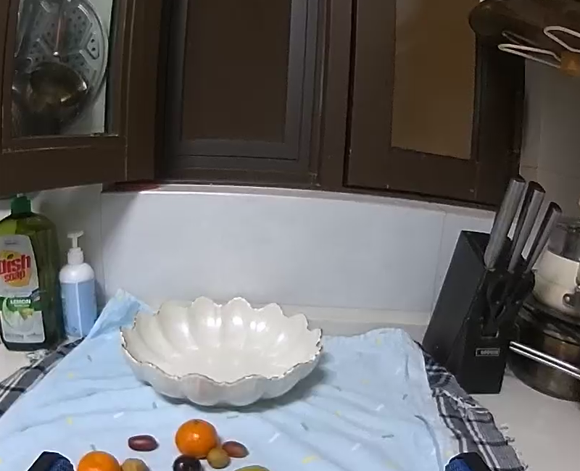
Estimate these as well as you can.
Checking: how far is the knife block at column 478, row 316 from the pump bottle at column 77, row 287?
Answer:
61cm.
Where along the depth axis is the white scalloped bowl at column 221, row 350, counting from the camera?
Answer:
68cm.
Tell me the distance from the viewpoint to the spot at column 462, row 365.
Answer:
61cm.
